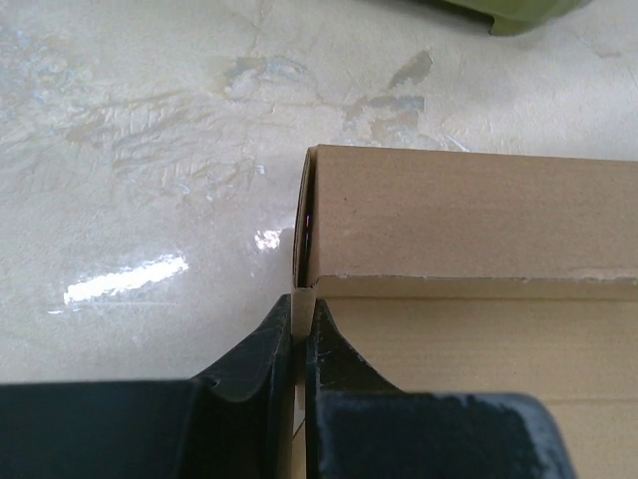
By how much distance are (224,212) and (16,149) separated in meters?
0.104

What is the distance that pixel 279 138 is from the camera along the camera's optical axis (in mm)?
206

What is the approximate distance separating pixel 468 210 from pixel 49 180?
19.3 cm

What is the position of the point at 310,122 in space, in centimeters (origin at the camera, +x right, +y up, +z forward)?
(-0.8, 6.5, 21.0)

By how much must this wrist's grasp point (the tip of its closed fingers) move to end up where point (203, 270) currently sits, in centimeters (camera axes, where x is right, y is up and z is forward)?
(-5.2, 1.0, 4.5)

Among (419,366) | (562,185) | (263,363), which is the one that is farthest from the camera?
(419,366)

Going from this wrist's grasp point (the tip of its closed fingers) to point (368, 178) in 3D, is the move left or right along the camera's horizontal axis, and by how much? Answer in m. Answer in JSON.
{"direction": "right", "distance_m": 0.020}

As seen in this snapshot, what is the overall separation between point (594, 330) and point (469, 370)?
0.066 m

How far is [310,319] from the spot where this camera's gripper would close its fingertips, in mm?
30

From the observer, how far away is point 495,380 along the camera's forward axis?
17.8 cm

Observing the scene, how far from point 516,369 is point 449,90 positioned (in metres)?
0.155

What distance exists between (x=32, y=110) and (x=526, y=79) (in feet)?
0.894

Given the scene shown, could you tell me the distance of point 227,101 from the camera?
0.671 ft

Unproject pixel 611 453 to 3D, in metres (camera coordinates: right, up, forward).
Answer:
(0.135, -0.099, 0.182)

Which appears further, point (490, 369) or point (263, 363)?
point (490, 369)

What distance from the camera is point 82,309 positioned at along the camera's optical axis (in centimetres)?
18.3

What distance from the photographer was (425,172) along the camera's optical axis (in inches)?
4.28

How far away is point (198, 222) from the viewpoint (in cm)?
19.5

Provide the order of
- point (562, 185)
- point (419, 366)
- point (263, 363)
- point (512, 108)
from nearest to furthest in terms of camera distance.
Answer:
1. point (263, 363)
2. point (562, 185)
3. point (419, 366)
4. point (512, 108)

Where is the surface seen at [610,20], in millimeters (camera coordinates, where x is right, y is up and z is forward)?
(183, 143, 247)

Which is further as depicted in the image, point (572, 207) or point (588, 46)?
point (588, 46)

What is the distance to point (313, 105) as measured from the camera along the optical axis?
0.211m

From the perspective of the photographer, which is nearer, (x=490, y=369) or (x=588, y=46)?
(x=490, y=369)

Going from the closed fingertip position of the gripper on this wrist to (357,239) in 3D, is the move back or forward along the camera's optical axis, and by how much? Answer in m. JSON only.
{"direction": "back", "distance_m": 0.052}

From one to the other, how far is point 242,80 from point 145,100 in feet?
0.168

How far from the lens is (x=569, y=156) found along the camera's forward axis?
0.761 ft

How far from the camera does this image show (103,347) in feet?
0.599
